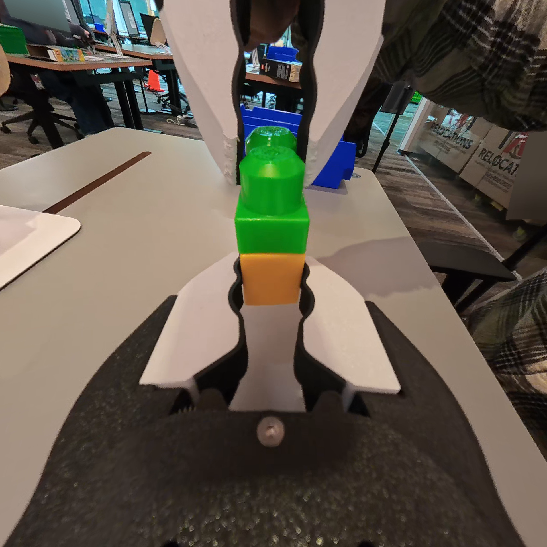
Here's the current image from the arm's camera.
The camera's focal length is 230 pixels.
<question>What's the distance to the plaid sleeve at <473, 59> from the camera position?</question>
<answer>20.7 centimetres</answer>
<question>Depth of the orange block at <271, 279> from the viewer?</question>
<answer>12.0 centimetres</answer>
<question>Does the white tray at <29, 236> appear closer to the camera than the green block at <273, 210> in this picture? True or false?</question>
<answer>false</answer>
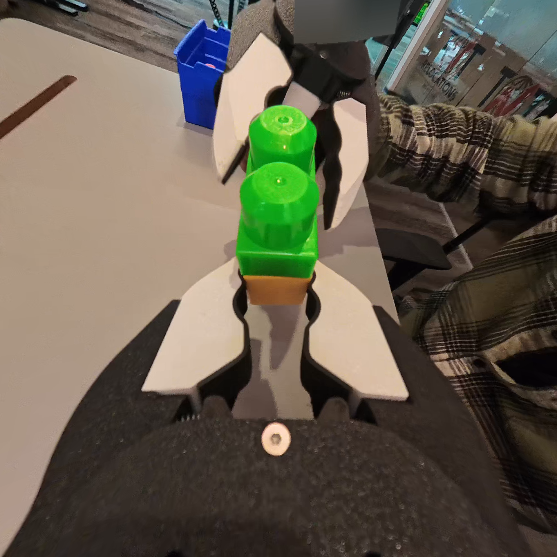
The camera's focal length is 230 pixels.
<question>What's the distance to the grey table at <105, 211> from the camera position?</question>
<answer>30.2 centimetres</answer>
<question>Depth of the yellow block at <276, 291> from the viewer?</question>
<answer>11.7 centimetres</answer>
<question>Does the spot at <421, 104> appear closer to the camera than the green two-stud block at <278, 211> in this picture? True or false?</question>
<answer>false</answer>
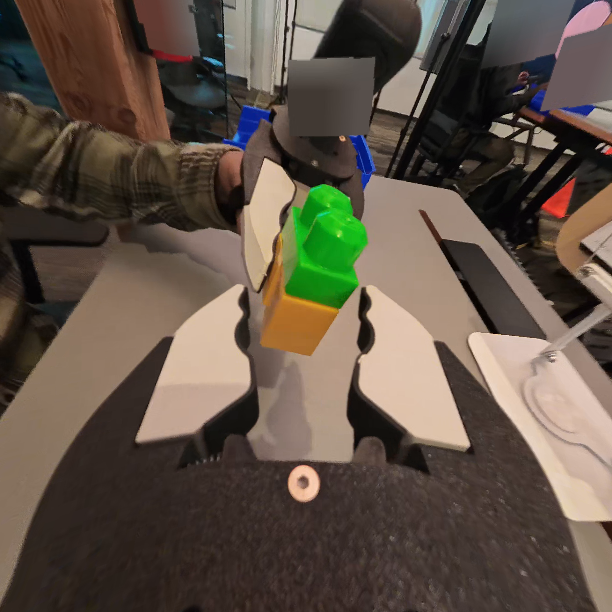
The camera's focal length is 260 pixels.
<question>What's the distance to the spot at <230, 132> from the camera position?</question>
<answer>261.3 centimetres</answer>
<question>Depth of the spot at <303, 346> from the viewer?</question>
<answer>15.1 centimetres</answer>
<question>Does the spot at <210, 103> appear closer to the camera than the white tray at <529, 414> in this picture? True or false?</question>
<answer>false</answer>
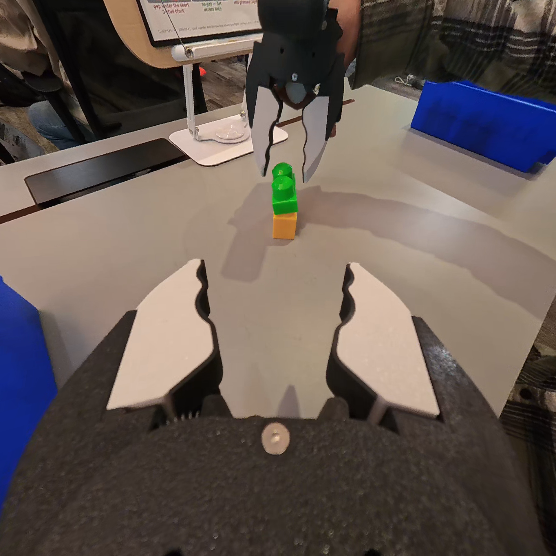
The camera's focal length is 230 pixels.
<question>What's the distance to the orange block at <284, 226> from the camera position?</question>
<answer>32.1 centimetres</answer>
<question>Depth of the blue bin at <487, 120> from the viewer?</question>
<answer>47.2 centimetres</answer>
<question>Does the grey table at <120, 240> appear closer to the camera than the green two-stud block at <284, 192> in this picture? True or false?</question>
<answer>false</answer>
